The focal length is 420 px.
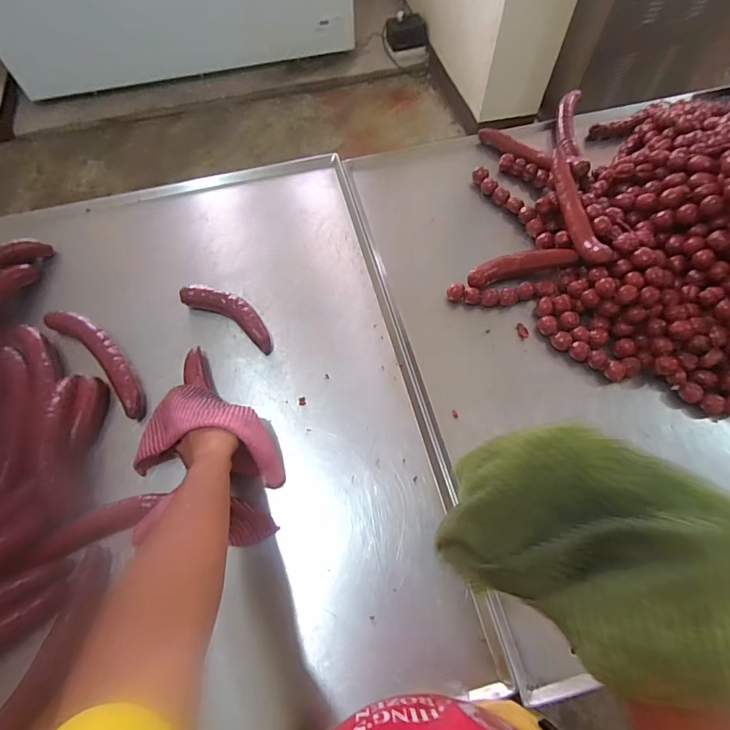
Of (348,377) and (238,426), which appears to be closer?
(238,426)

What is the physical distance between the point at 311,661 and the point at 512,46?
2417 millimetres

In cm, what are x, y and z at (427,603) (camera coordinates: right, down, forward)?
(9.0, 34.5, 61.1)

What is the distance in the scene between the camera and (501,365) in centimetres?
78.2

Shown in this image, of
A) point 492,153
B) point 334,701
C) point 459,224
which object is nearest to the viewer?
point 334,701

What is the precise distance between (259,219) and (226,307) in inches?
11.12

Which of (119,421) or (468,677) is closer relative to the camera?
(468,677)

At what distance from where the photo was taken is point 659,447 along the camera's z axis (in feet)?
2.357

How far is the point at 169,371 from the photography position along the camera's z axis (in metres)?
0.810

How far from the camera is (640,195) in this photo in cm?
83.5

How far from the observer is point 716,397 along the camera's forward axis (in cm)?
72.1

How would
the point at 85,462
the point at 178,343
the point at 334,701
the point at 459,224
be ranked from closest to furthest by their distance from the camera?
the point at 334,701
the point at 85,462
the point at 178,343
the point at 459,224

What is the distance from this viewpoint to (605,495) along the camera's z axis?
0.318 meters

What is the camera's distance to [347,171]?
3.291 feet

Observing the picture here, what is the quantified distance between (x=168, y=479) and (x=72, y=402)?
21.5 cm

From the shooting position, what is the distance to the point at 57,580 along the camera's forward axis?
2.027ft

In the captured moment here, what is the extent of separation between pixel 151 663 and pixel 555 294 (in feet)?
2.754

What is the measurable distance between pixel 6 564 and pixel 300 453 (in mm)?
442

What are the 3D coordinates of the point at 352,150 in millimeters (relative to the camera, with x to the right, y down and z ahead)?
(-65, -1151, 2270)

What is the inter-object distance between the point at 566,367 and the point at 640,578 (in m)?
0.546

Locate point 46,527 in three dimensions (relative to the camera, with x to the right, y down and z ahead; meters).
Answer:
(-0.498, 0.254, 0.661)

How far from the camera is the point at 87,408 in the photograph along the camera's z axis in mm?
722

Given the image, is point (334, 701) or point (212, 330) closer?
point (334, 701)
